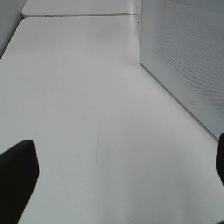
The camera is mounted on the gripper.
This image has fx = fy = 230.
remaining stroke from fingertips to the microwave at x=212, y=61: 243 mm
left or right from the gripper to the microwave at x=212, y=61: Right
